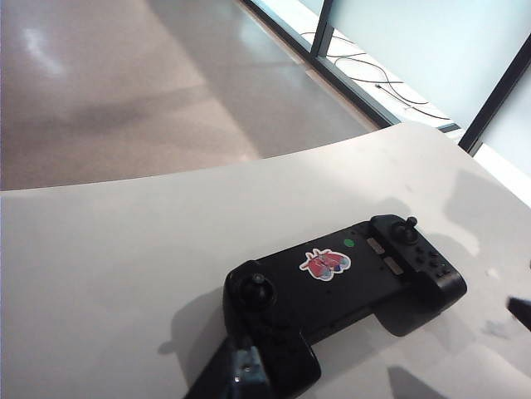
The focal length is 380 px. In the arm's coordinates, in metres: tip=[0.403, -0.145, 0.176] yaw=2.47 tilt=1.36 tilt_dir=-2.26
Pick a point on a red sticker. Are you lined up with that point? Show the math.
Red sticker: pixel (323, 263)
Going straight down, the gripper lands: below the image
Error right in the image ≈ 0.078 m
Error up in the image ≈ 0.180 m
Image right, in the arm's axes = (cos(yaw), sin(yaw)) = (cos(2.47), sin(2.47)) = (-0.783, 0.622)
Image up, in the arm's axes = (-sin(yaw), cos(yaw)) = (-0.622, -0.783)
Move = error right * image right + error up * image up = 0.078 * (-0.783, 0.622) + 0.180 * (-0.622, -0.783) = (-0.173, -0.092) m
New position = tip + move = (0.403, -0.145) + (-0.173, -0.092) = (0.230, -0.237) m
Length of the move = sqrt((-0.173)^2 + (-0.092)^2) = 0.196 m
Lined up (within 0.02 m)? 0.196 >= 0.02, so no
